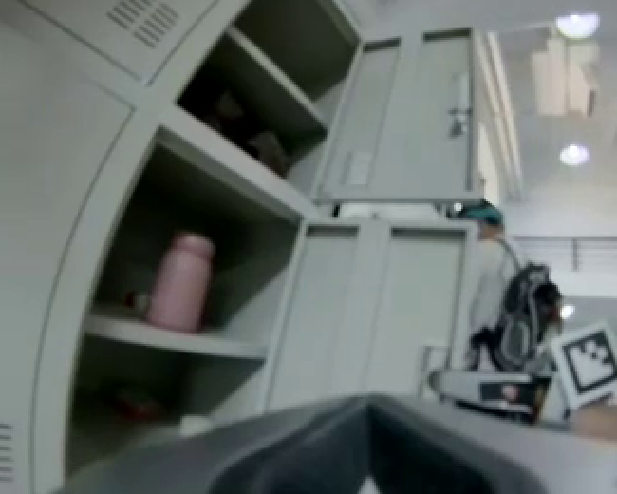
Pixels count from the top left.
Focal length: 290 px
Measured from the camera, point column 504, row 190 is 5466 millimeters away.
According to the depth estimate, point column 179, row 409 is 602 millimeters from the camera.
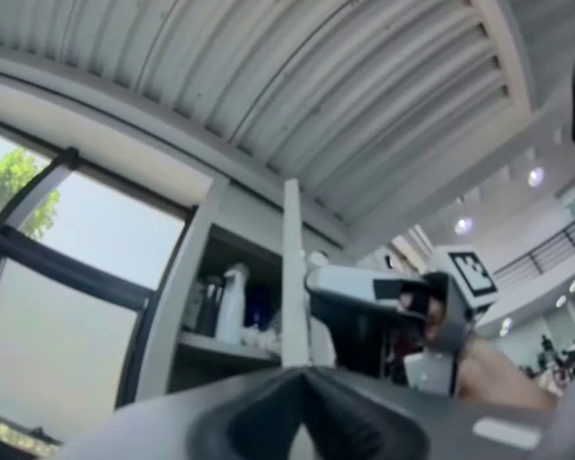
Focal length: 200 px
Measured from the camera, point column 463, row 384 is 101 millimeters away.
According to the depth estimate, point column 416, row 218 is 1428 millimeters from the camera.
